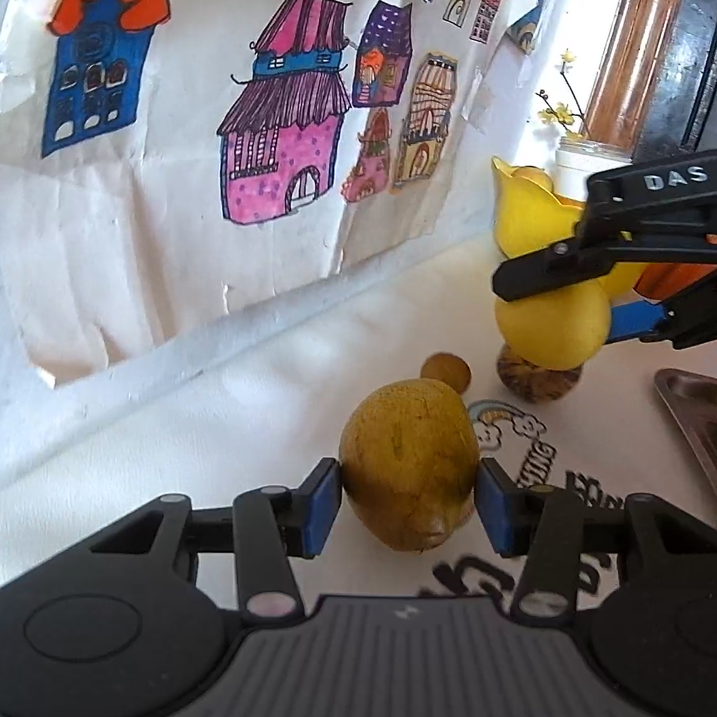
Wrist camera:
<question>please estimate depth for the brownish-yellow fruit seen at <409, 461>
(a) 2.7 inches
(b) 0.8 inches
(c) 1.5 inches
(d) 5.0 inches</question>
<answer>d</answer>
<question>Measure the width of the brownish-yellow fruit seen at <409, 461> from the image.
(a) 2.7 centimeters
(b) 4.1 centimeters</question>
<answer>b</answer>
